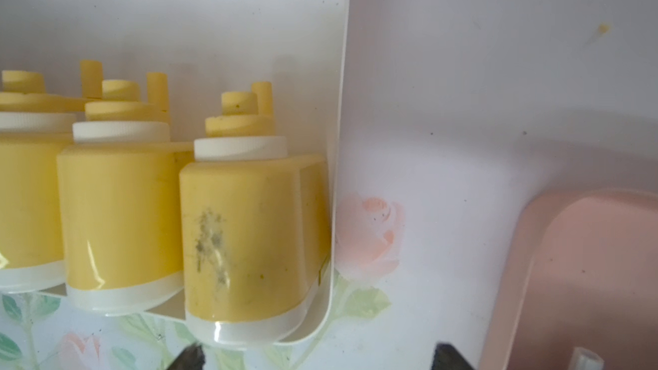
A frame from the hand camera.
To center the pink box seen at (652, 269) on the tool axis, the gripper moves 15.8 cm right and 2.5 cm down.
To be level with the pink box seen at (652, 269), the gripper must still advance 6.1 cm.
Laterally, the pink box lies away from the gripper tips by 15.8 cm right.
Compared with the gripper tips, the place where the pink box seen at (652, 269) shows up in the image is higher.
